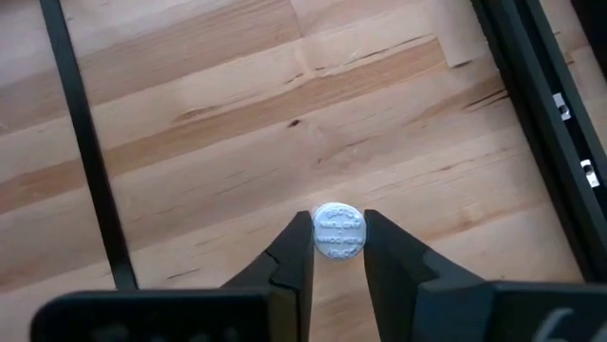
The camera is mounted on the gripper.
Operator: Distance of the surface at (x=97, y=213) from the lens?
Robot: approximately 17.7 cm
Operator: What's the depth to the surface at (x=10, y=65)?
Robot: approximately 18.8 cm
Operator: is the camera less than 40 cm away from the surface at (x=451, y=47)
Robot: yes
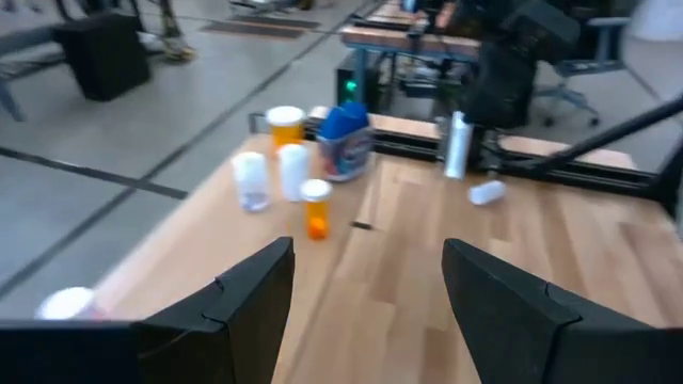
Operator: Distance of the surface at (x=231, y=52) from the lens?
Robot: approximately 409.6 cm
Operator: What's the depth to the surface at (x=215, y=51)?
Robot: approximately 411.3 cm
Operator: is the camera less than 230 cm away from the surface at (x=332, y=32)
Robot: no
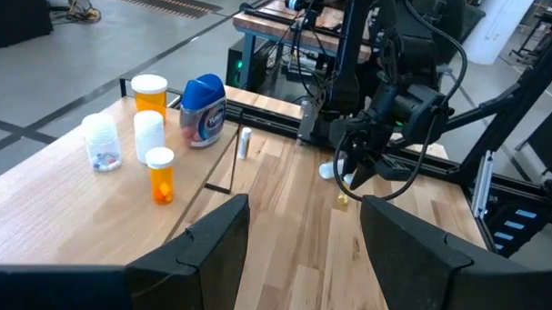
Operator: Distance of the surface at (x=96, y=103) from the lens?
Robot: approximately 226.4 cm
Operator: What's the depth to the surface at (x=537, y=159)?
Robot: approximately 267.1 cm
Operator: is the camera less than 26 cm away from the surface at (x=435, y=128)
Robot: no
